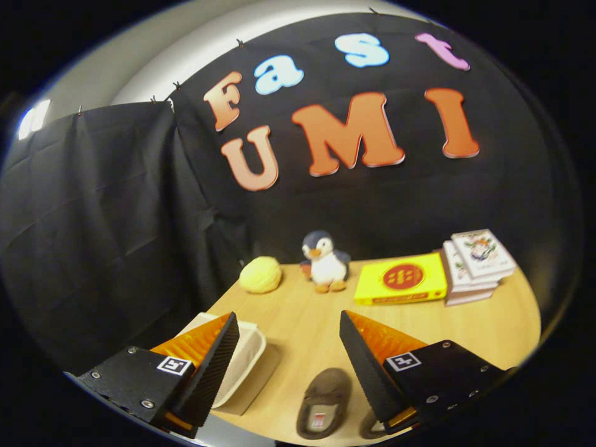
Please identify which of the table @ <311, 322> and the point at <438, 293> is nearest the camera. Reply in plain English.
Between the point at <438, 293> and the table @ <311, 322>, the nearer to the camera turns out to be the point at <438, 293>.
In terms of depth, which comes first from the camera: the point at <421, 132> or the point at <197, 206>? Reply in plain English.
Comparing the point at <421, 132> and the point at <197, 206>, the smaller distance from the camera belongs to the point at <421, 132>.
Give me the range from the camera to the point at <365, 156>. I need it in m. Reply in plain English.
The camera is separated from the point at <365, 156> by 0.717 metres.
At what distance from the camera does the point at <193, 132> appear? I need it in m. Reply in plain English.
Seen from the camera, the point at <193, 132> lies at a depth of 1.002 metres.
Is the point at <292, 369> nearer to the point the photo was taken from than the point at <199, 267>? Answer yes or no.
yes
